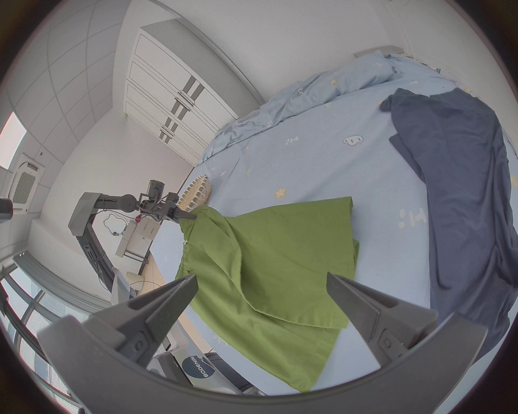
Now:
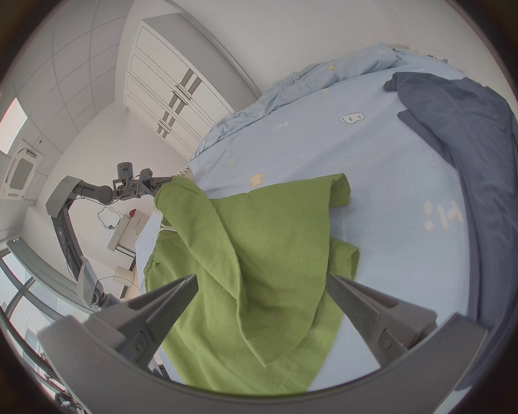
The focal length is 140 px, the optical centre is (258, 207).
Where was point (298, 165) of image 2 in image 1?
[314, 182]
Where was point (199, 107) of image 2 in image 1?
[202, 113]
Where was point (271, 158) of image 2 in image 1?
[289, 173]
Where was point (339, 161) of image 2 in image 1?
[344, 180]
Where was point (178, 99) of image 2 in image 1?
[181, 105]
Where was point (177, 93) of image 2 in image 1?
[179, 100]
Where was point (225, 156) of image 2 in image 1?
[241, 166]
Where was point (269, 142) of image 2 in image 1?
[284, 157]
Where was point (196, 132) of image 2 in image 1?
[199, 137]
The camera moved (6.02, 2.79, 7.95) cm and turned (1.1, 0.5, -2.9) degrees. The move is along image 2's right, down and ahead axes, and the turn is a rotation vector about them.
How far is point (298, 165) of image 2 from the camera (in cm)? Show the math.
Match in image 1: (314, 182)
Lens distortion: small
Corrected for the turn = (314, 182) rotated by (-1.1, -0.5, 2.9) degrees = (314, 188)
Parallax in y = 188 - 165 = 23 px
Pixels from centre = 188 - 207 = -19 px
Depth = (focal length * move down - pixels from centre * move ahead) / parallax = (140 * 2.79 - (-19) * 7.95) / 23 = (390.6 - (-151.05)) / 23 = 541.65 / 23 = 23.6 cm
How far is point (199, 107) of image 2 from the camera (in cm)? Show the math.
Match in image 1: (202, 113)
Lens distortion: too large to triangulate
Depth ≈ 126.2 cm
